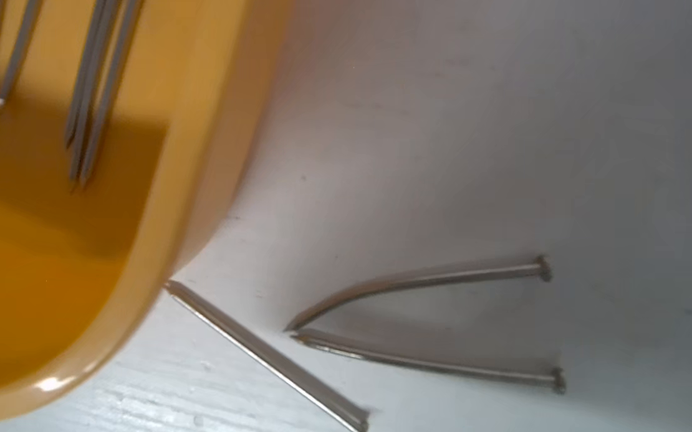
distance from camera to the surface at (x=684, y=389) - 12.7 centimeters
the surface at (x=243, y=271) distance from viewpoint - 12.6 centimeters
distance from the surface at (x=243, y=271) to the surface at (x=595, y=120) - 10.2 centimeters
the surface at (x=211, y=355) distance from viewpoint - 12.9 centimeters
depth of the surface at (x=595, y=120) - 12.2 centimeters
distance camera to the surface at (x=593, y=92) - 12.2 centimeters
